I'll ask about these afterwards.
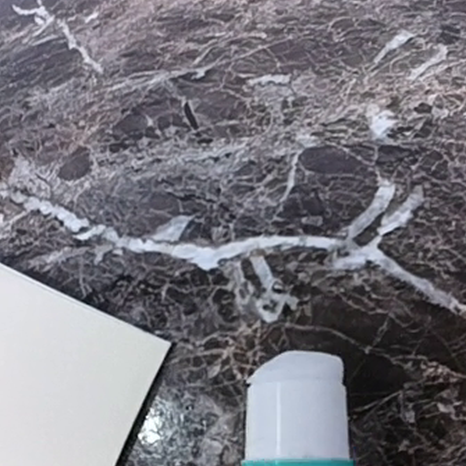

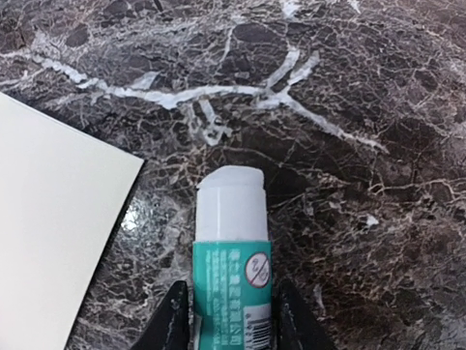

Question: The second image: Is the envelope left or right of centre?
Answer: left

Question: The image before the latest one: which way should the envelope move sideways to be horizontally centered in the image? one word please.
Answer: right

